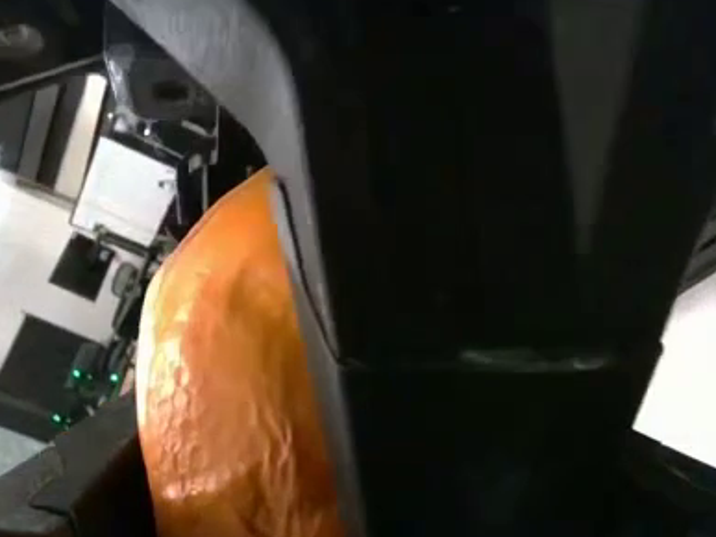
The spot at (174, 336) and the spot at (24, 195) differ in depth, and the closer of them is the spot at (174, 336).
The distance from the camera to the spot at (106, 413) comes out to 82 mm.
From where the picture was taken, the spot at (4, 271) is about 4343 mm away.
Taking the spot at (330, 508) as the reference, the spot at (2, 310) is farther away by 4145 mm.
